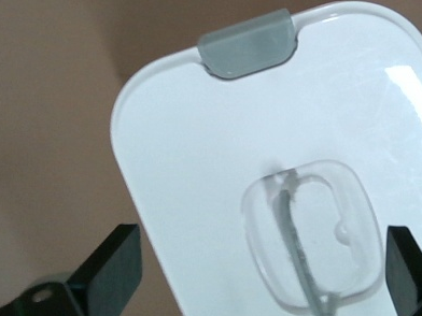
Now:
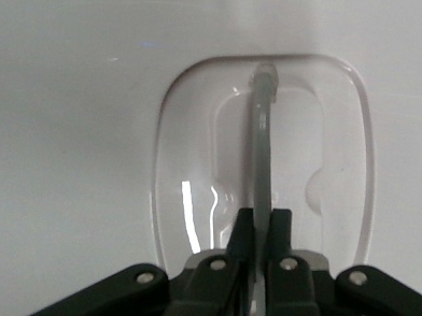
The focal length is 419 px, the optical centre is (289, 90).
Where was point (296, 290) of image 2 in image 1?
on the gripper
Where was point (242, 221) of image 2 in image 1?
on the gripper
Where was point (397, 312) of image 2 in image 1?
on the gripper
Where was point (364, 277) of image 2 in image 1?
on the gripper
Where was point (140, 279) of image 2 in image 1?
on the gripper
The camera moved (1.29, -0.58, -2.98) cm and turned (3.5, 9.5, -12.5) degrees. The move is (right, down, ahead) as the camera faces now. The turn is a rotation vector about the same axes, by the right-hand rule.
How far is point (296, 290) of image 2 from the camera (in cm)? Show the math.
Match in image 1: it moves with the camera, so can't triangulate
Estimated depth ≈ 10.3 cm
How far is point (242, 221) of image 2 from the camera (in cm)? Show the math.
Match in image 1: it moves with the camera, so can't triangulate
Estimated depth ≈ 14.9 cm
